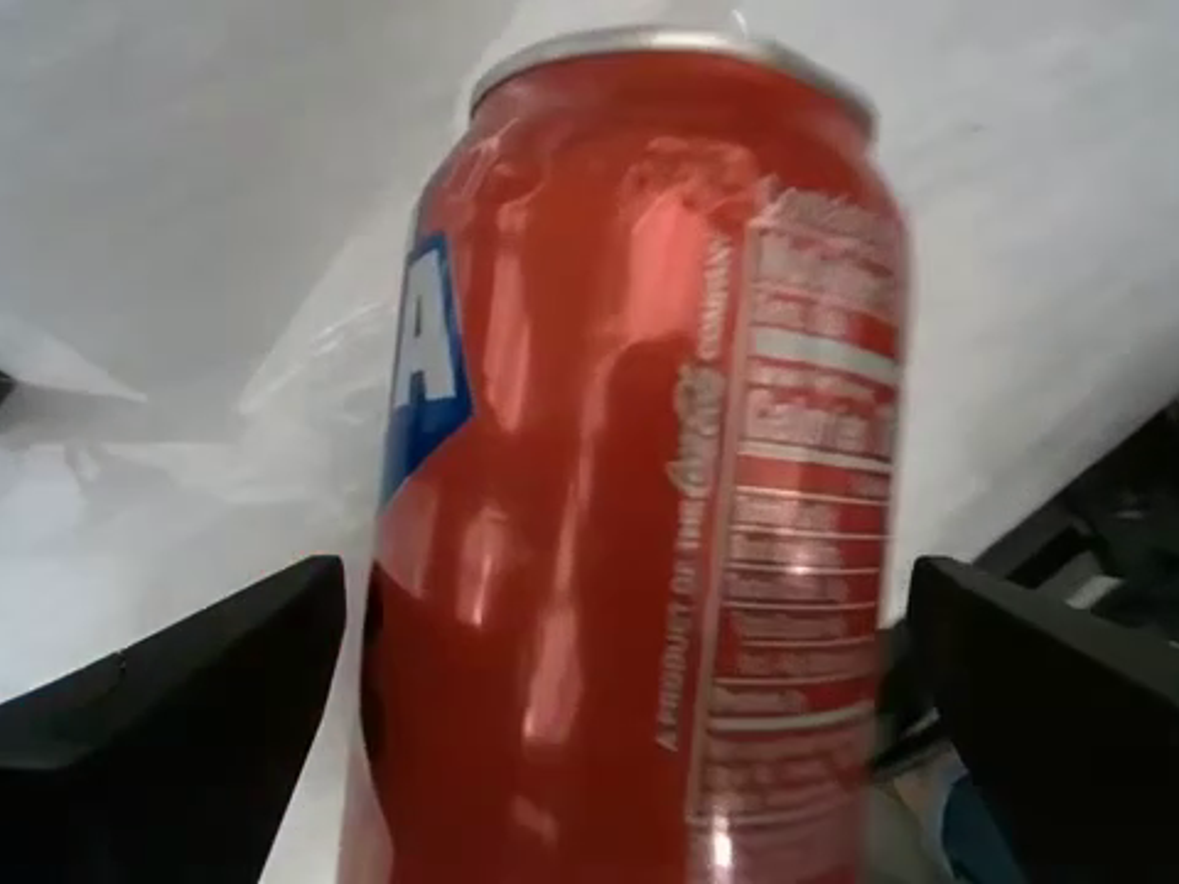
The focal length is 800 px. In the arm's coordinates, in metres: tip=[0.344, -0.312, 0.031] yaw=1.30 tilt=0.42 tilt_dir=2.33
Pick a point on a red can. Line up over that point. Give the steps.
Red can: at (634, 524)
Going straight down, the gripper lands at: (621, 588)
Error right in the picture ≈ -0.010 m
Error up in the picture ≈ 0.012 m
Picture right, in the arm's axes = (cos(yaw), sin(yaw)) = (cos(1.30), sin(1.30)) = (0.267, 0.964)
Picture up, in the arm's axes = (-sin(yaw), cos(yaw)) = (-0.964, 0.267)
Move = error right * picture right + error up * picture up = -0.010 * (0.267, 0.964) + 0.012 * (-0.964, 0.267) = (-0.014, -0.006) m
Goal = tip + move = (0.344, -0.312) + (-0.014, -0.006) = (0.330, -0.318) m
Length of the move = sqrt((-0.014)^2 + (-0.006)^2) = 0.015 m
Lined up already (within 0.02 m)? 0.015 < 0.02, so yes
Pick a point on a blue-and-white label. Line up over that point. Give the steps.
Blue-and-white label: at (428, 413)
Going straight down, the gripper lands at: (621, 588)
Error right in the picture ≈ -0.028 m
Error up in the picture ≈ 0.023 m
Picture right, in the arm's axes = (cos(yaw), sin(yaw)) = (cos(1.30), sin(1.30)) = (0.267, 0.964)
Picture up, in the arm's axes = (-sin(yaw), cos(yaw)) = (-0.964, 0.267)
Move = error right * picture right + error up * picture up = -0.028 * (0.267, 0.964) + 0.023 * (-0.964, 0.267) = (-0.030, -0.021) m
Goal = tip + move = (0.344, -0.312) + (-0.030, -0.021) = (0.314, -0.333) m
Length of the move = sqrt((-0.030)^2 + (-0.021)^2) = 0.037 m
Lined up already (within 0.02 m)? 0.037 >= 0.02, so no
